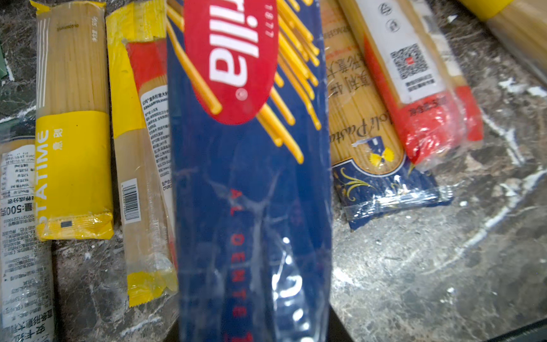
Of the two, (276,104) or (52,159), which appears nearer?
(276,104)

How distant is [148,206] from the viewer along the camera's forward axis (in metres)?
0.196

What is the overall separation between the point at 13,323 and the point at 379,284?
350 millimetres

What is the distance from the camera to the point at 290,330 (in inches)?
2.29

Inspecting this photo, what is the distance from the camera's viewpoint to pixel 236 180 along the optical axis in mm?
60

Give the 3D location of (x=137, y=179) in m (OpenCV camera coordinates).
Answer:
(-0.134, 0.008, 0.201)

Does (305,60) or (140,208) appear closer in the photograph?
(305,60)

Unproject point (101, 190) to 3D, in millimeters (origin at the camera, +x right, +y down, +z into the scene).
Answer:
(-181, 18, 213)

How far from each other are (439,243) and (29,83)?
0.504 metres

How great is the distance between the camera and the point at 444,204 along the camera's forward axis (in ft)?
0.648

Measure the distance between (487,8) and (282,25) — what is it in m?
0.237

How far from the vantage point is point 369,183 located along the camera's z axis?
191 mm

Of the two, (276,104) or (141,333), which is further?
(141,333)

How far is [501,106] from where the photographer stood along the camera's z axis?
0.715ft

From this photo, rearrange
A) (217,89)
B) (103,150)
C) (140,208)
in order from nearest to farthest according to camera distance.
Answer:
1. (217,89)
2. (140,208)
3. (103,150)

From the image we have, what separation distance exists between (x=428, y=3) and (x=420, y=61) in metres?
0.104

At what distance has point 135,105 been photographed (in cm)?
20.6

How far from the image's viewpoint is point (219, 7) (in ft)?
0.232

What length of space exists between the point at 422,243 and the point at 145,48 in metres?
0.318

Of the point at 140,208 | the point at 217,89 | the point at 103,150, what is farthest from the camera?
the point at 103,150

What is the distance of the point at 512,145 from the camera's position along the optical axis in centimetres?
21.5

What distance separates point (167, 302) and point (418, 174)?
262mm

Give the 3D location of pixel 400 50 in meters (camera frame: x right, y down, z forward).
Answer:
(0.103, -0.092, 0.178)
